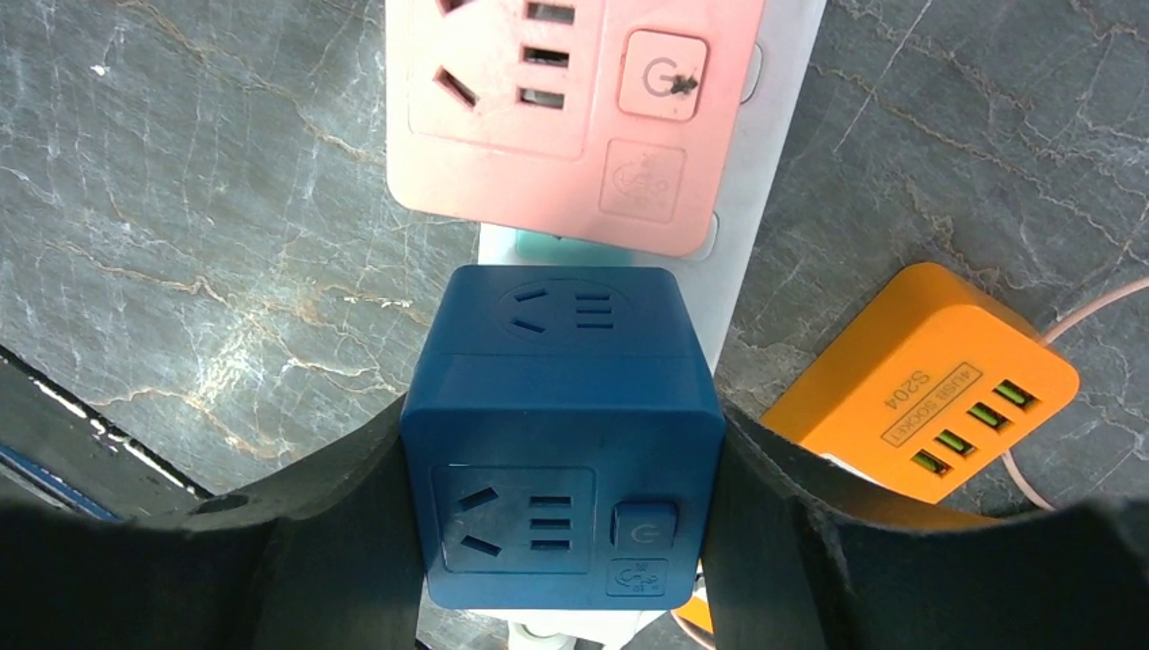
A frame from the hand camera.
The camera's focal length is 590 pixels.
Suppose a depth sensor's output is colored so far things are bright and near things are dark. Which of the blue cube plug at <564, 425> or the white power strip at <712, 271> shows up darker?
=> the blue cube plug
Does the orange USB charger at <935, 382> sit sideways between the blue cube plug at <564, 425> and the image's right edge?
=> yes
If the white power strip at <712, 271> and the blue cube plug at <564, 425> swapped places, would the white power strip at <712, 271> end up closer to the camera than it is now?
=> yes
Would the white power strip at <712, 271> have a smaller row number than the orange USB charger at <935, 382> in an image array where row 0 is the top?
=> yes
On the horizontal interval spanning the centers of the blue cube plug at <564, 425> and the orange USB charger at <935, 382>, which end, right or left, is the orange USB charger at <935, 382> at?
=> right
